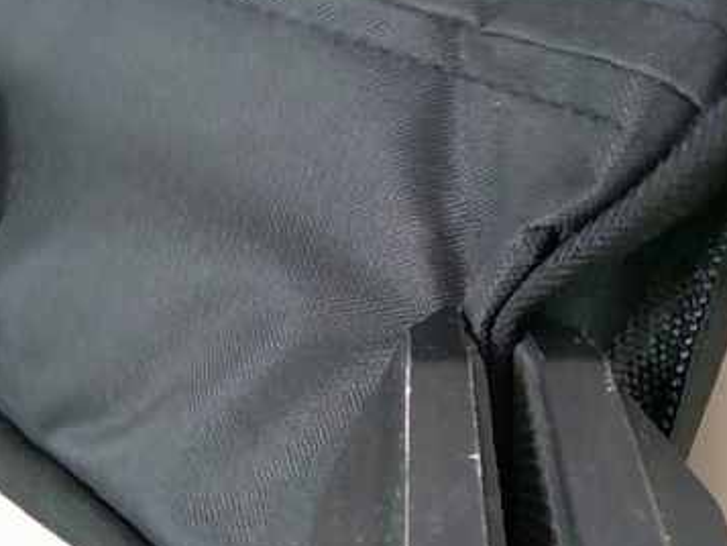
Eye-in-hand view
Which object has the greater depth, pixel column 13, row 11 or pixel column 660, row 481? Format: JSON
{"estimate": "pixel column 13, row 11"}

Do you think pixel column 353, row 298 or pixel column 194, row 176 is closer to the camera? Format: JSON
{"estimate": "pixel column 353, row 298"}

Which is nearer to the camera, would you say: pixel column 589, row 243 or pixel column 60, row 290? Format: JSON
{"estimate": "pixel column 589, row 243"}

